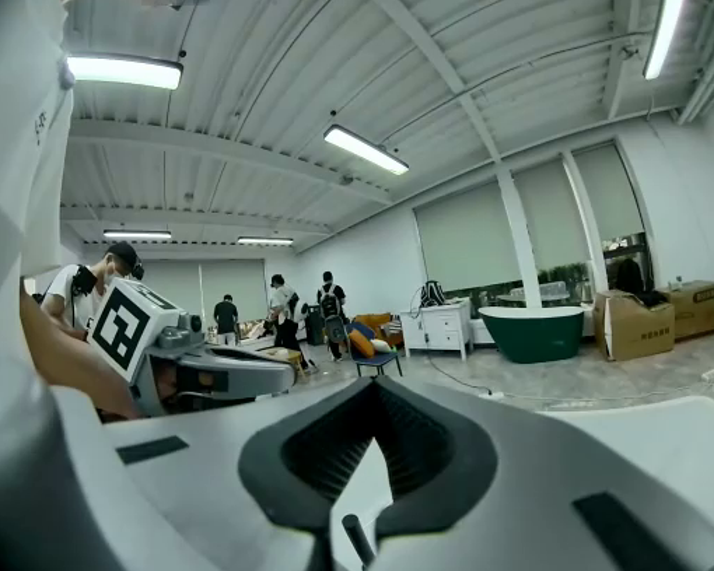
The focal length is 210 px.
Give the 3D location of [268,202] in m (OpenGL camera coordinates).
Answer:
(-1.458, 1.320, -3.173)

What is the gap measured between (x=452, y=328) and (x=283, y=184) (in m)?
3.04

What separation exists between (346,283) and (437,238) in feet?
7.30

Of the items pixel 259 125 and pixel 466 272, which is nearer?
pixel 259 125

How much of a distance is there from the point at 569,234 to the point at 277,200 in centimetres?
426.1

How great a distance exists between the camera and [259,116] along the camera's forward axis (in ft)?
4.96

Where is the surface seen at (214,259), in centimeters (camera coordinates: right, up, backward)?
(-309.5, 51.6, -419.0)

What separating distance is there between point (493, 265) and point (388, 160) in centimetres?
206.9

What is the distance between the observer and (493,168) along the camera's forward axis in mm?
2382

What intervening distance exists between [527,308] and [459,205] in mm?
1820

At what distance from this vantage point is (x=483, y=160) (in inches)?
89.74

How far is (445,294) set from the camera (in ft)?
10.65

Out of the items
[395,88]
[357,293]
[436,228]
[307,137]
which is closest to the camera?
[395,88]

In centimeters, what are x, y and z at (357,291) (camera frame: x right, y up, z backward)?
(1.2, -13.7, -448.3)

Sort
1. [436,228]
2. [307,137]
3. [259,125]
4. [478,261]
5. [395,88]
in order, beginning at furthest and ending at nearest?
1. [436,228]
2. [478,261]
3. [307,137]
4. [259,125]
5. [395,88]

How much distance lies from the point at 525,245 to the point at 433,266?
146.4 cm

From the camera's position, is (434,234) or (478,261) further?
(434,234)

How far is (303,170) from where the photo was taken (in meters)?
2.24

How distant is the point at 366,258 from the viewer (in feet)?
13.94

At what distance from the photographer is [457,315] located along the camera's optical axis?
254.4 centimetres

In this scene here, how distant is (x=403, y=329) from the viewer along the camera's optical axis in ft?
10.32

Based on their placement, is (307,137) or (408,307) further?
(408,307)

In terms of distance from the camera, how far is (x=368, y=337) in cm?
239.8
